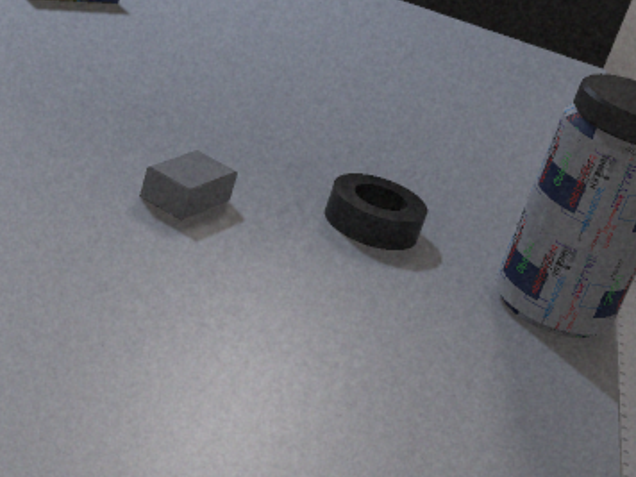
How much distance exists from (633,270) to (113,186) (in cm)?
28.8

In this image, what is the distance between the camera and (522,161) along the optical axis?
3.423 ft

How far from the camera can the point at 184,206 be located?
802 millimetres

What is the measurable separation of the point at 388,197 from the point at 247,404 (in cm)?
25.1

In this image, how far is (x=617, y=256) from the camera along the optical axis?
2.607ft

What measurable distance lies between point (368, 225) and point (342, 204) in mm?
20

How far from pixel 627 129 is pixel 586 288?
0.298ft

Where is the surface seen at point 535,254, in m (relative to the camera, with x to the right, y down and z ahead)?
(0.117, 0.009, 0.806)

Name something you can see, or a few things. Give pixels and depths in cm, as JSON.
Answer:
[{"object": "block", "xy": [188, 184], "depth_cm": 80.2}, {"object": "jar", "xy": [595, 204], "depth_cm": 78.1}]

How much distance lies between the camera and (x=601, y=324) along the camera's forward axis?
818 mm

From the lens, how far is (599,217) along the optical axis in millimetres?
783

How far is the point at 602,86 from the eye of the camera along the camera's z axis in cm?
79.0

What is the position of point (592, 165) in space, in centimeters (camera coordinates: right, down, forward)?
(14.2, -3.8, 77.6)

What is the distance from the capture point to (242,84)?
101.4 cm

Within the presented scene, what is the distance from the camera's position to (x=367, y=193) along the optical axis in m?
0.882
